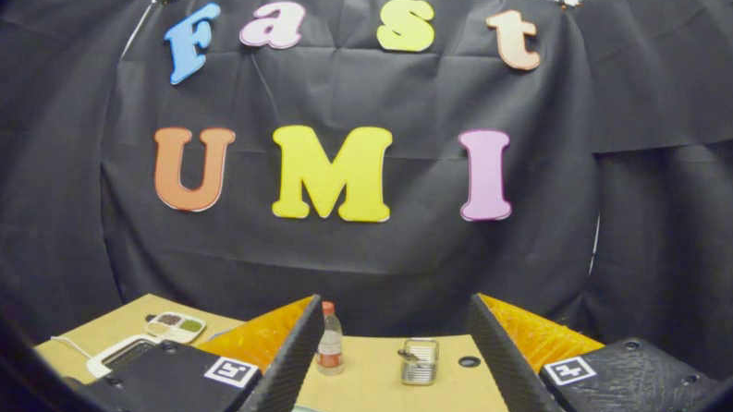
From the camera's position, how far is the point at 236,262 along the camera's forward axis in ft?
2.954

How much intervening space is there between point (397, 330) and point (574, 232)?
0.696 m

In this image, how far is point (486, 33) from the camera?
0.815 meters

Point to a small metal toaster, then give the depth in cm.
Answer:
(421, 361), 58.2 cm

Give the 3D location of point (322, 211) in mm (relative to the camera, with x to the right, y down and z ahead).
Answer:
(-135, 20, 901)

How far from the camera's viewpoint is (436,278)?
35.29 inches

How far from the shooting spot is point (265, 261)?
2.961ft

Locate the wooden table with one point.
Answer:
(392, 405)

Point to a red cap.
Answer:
[328,309]

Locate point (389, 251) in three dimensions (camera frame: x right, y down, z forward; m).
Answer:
(0.067, 0.160, 0.895)

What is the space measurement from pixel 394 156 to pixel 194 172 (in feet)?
2.221

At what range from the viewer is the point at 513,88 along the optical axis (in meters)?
0.826

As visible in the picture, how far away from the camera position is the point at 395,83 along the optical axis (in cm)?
85.3

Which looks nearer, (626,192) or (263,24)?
(626,192)

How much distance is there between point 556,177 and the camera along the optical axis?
32.49 inches

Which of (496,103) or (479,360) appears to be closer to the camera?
(479,360)

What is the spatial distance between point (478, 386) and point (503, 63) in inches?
42.92

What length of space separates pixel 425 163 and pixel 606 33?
33.91 inches

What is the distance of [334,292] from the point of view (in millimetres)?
902

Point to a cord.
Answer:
(73,345)

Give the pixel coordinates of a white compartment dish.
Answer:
(176, 326)

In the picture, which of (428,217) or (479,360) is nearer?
(479,360)
